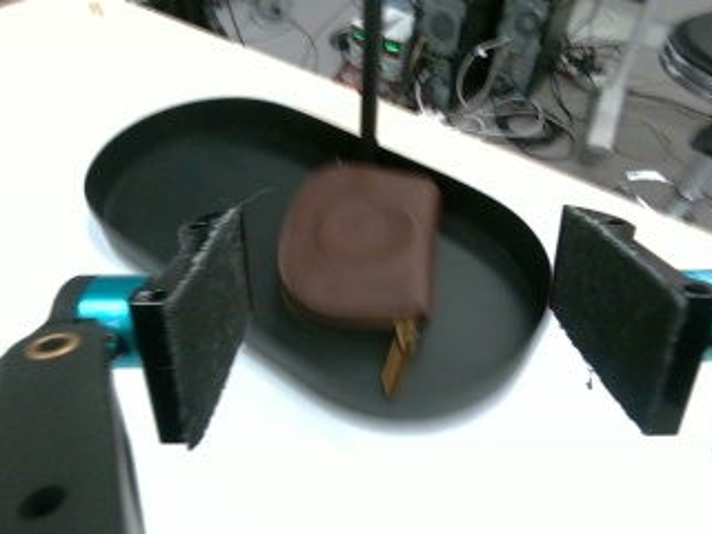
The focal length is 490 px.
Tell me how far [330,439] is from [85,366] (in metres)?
0.169

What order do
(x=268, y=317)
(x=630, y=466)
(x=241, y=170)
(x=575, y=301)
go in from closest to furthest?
(x=575, y=301), (x=630, y=466), (x=268, y=317), (x=241, y=170)

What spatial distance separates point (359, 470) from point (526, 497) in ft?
0.236

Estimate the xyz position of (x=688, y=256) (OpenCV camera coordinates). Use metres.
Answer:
(0.212, -0.006, 0.303)

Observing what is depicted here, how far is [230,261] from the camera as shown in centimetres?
10.0

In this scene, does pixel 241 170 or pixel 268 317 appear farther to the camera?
pixel 241 170

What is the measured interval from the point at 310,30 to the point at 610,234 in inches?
73.88

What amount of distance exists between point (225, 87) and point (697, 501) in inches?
16.54

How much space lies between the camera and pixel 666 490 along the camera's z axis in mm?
207

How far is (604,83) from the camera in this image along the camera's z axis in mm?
1642

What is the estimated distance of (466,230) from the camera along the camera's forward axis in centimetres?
30.0

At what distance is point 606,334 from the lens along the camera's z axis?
9.2 centimetres

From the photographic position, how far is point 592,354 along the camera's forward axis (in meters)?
0.098

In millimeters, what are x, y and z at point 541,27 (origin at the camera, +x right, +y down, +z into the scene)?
(544, -701, 1400)

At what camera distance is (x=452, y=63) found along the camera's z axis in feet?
4.714

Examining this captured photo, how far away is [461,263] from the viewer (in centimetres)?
28.8

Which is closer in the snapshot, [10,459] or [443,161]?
[10,459]

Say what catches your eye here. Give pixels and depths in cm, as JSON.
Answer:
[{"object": "pouch", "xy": [359, 248], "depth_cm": 25.6}, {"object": "tray floor", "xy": [167, 181], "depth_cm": 33.2}]
